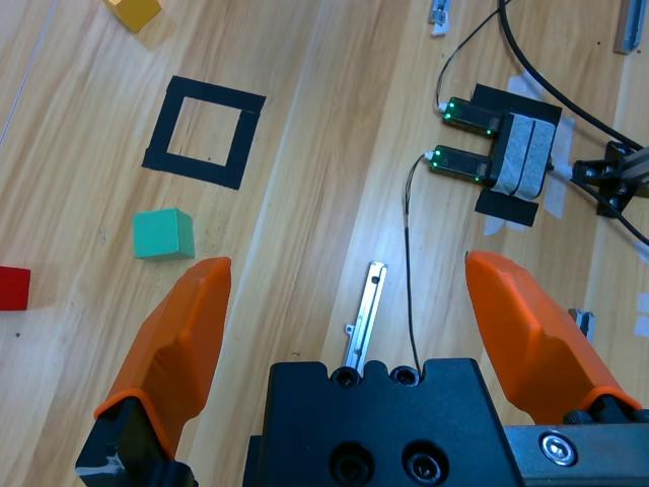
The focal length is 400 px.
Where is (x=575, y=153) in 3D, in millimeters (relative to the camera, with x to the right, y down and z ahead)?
(246, -91, 386)

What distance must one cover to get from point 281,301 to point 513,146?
26.0 centimetres

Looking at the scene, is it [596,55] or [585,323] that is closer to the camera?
[585,323]

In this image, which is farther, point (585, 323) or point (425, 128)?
point (425, 128)

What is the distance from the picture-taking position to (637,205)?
38.0cm

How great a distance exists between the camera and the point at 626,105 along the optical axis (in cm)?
39.2

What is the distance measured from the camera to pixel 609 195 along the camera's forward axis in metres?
0.371

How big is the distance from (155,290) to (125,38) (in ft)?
0.896

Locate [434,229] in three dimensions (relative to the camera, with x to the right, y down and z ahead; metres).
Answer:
(0.106, -0.016, 0.380)

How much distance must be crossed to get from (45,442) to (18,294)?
13.9 cm

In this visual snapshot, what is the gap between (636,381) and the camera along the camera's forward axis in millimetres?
352

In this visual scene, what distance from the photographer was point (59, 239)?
15.38 inches

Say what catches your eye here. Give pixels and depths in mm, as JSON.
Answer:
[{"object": "metal strip", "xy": [365, 309], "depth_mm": 362}]

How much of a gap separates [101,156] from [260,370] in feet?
0.877

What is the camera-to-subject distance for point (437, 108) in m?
0.398

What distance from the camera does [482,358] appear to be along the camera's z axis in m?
0.360

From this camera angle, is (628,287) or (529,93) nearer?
(628,287)

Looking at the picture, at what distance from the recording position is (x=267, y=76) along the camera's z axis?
1.344 ft
